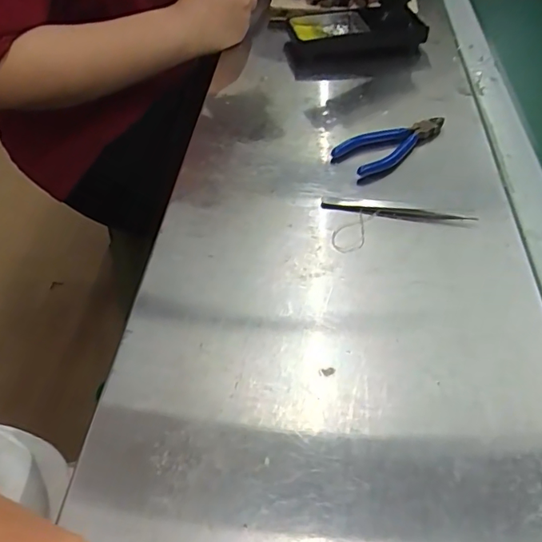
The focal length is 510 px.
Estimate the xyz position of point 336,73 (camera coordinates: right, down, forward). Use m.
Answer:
(0.081, -0.242, 0.631)

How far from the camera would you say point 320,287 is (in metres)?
0.389

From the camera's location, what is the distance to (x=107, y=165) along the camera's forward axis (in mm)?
676

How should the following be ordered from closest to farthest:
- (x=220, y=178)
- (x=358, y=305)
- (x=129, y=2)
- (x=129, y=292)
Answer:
(x=358, y=305) < (x=220, y=178) < (x=129, y=2) < (x=129, y=292)

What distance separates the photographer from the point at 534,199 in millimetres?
436

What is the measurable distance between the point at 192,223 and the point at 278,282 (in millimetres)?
97

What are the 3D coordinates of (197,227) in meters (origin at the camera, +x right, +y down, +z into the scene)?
(-0.062, -0.036, 0.430)

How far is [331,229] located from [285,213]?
43 millimetres

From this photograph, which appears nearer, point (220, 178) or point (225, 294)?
point (225, 294)

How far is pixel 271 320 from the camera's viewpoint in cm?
37.0

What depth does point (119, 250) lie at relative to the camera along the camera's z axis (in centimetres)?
127.8

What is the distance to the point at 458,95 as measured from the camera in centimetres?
59.8

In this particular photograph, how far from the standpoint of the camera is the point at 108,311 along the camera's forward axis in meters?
1.302

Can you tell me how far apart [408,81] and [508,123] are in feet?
0.523

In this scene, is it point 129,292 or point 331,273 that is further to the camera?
point 129,292

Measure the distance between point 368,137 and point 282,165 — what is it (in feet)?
0.288

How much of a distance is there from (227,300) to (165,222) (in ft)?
0.339

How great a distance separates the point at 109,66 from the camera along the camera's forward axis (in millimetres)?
650

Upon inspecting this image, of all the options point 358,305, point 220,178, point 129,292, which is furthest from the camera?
point 129,292

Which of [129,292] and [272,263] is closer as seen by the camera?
[272,263]

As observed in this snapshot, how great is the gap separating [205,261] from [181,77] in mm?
353

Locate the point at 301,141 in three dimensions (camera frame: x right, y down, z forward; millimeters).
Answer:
(31, -129, 514)

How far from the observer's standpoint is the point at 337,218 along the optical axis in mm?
436
